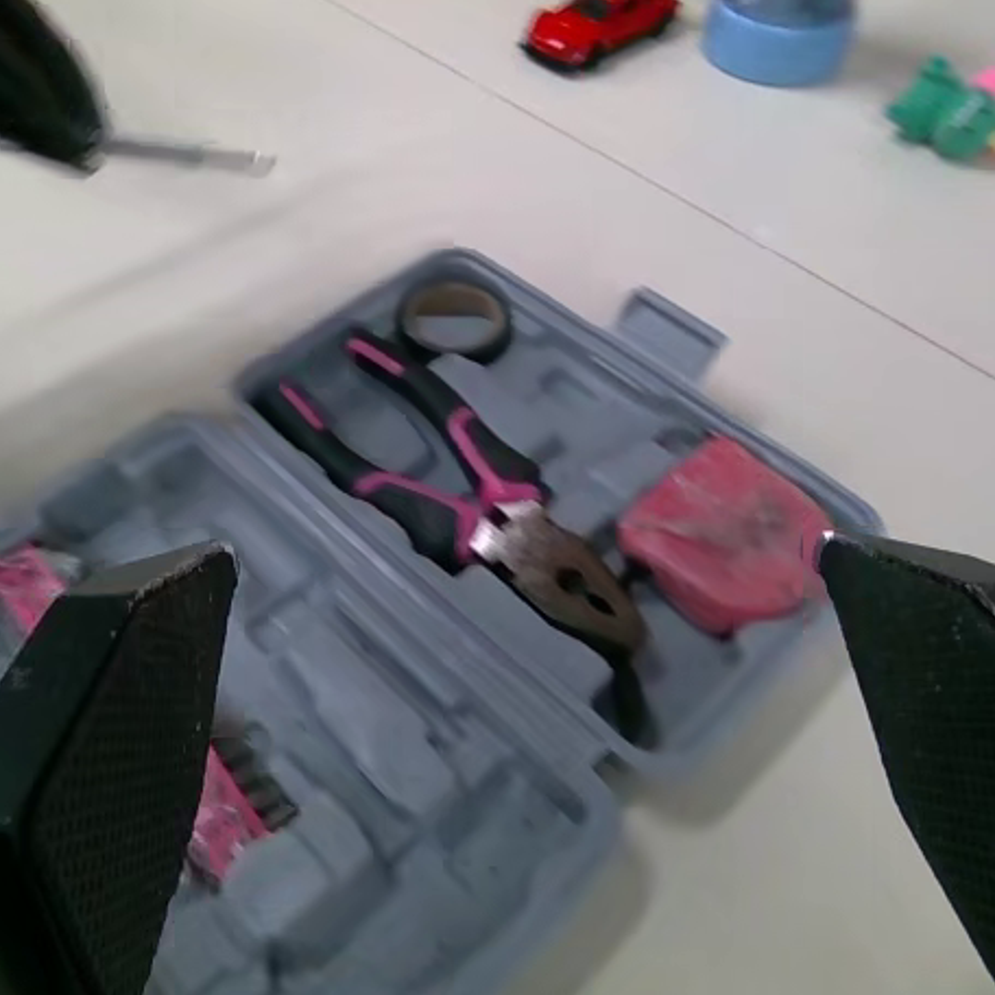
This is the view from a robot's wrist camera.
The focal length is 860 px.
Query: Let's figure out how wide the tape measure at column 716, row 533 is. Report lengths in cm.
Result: It measures about 5.9 cm.
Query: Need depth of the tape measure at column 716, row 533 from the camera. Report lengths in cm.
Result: Approximately 26.1 cm.
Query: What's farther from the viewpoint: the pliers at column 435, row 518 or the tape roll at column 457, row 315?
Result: It's the tape roll.
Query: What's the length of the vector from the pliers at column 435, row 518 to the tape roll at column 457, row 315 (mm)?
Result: Roughly 105 mm in a straight line.
